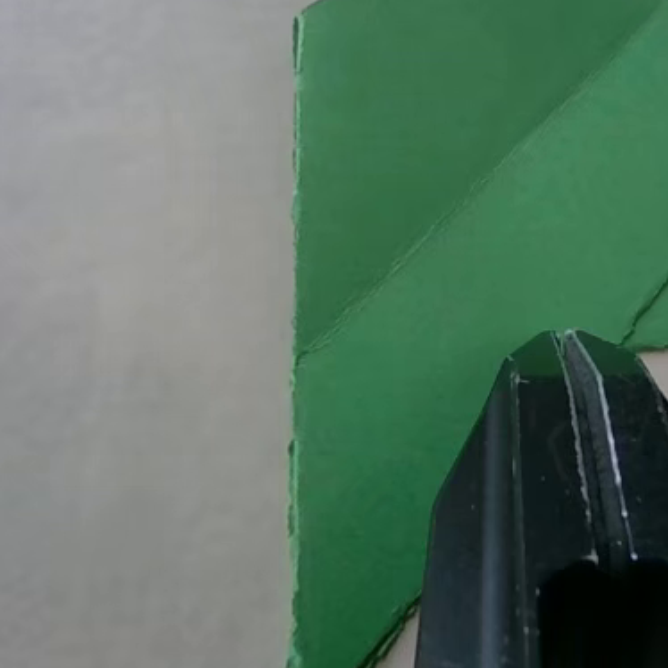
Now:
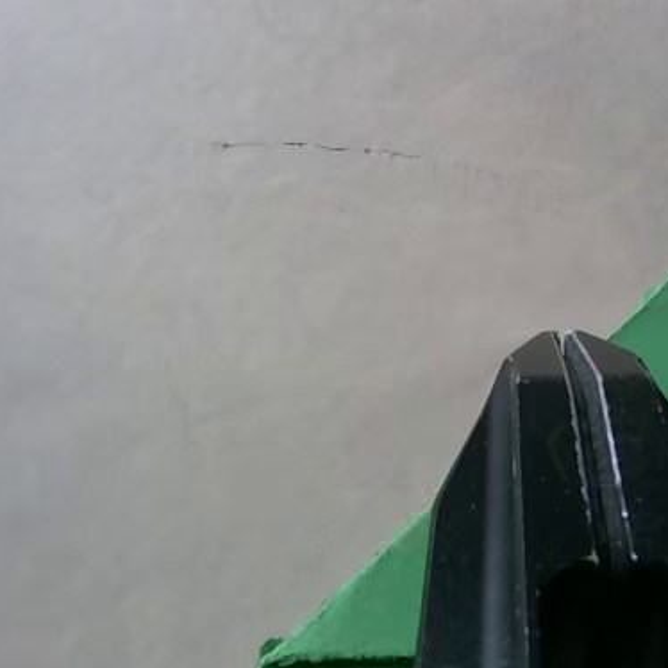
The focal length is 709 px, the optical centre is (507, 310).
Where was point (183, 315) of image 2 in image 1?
[192, 70]
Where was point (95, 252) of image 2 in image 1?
[125, 10]
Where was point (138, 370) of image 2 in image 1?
[147, 101]
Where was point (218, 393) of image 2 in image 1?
[213, 131]
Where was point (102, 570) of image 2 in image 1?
[92, 234]
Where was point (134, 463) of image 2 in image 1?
[132, 165]
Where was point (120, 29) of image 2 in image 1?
out of view
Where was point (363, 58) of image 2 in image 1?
out of view
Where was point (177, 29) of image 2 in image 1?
out of view
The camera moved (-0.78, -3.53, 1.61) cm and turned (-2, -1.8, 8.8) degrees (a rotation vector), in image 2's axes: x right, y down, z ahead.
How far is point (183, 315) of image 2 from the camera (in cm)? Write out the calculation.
Same point in image 1: (192, 70)
Lens distortion: small
With the camera's turn undone = (192, 70) rotated by (2, 1.8, -8.8) degrees = (180, 95)
Disparity in y = 95 − 315 = -220 px
Pixels from centre = 95 − 310 = -215 px
Depth = (focal length × move down − pixels from centre × move ahead) / disparity = (709 × (-3.53) − (-215) × 1.61) / (-220) = (-2502.77 − (-346.15)) / (-220) = -2156.62 / (-220) = 9.8 cm
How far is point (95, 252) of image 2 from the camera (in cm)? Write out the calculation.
Same point in image 1: (125, 10)
Lens distortion: small
With the camera's turn undone = (125, 10) rotated by (2, 1.8, -8.8) degrees = (105, 46)
Disparity in y = 46 − 252 = -206 px
Pixels from centre = 46 − 310 = -264 px
Depth = (focal length × move down − pixels from centre × move ahead) / disparity = (709 × (-3.53) − (-264) × 1.61) / (-206) = (-2502.77 − (-425.04)) / (-206) = -2077.73 / (-206) = 10.1 cm
